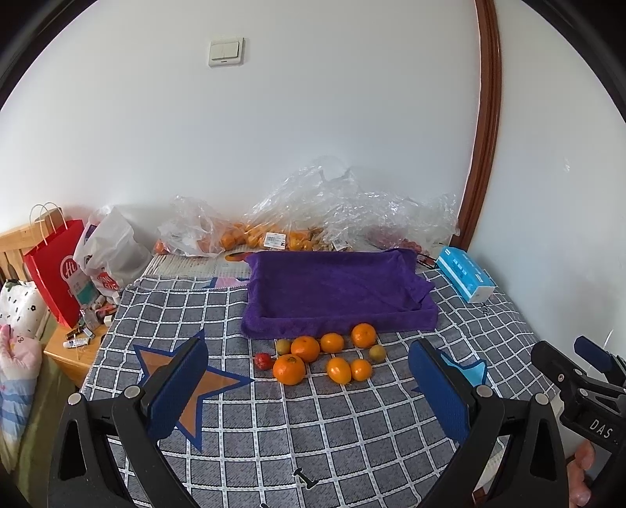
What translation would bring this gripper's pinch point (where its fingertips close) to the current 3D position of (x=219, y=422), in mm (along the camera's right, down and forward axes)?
(-110, 150, 107)

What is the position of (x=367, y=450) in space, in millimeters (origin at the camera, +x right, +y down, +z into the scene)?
(71, 216, 225)

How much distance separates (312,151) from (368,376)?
0.54 meters

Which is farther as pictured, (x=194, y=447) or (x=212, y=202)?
(x=212, y=202)

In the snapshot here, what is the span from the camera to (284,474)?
195 mm

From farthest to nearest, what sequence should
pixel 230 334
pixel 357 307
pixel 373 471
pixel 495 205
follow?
pixel 495 205
pixel 357 307
pixel 230 334
pixel 373 471

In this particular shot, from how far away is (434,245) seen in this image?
67.7 centimetres

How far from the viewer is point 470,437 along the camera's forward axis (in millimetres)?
45

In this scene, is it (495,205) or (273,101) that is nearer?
(273,101)

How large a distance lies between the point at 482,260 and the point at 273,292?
2.291ft

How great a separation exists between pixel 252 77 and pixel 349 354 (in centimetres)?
65.1

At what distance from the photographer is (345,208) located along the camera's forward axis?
0.57 meters

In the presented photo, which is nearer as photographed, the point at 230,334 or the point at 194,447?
the point at 194,447

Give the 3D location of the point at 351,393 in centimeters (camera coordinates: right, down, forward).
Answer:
(5.7, 16.6, 29.6)

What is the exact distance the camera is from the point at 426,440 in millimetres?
231

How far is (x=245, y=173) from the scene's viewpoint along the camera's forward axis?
58.0 centimetres

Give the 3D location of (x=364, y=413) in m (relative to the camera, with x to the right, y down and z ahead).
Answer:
(0.071, 0.182, 0.265)

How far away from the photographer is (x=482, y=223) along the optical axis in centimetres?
65.1

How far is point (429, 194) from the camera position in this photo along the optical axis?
26.57 inches

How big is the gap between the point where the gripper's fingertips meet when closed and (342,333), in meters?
0.26

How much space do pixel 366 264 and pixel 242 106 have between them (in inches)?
19.74

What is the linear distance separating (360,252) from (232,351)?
35.8cm

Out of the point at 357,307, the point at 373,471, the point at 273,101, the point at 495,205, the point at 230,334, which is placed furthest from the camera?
the point at 495,205

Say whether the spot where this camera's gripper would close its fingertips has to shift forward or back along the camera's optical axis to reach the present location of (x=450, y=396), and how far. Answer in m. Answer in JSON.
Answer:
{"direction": "back", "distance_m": 0.063}

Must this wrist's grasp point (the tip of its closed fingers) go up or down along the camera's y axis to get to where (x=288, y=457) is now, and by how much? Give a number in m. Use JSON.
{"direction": "down", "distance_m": 0.176}

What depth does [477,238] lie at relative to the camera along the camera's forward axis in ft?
2.26

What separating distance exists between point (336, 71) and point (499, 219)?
0.65m
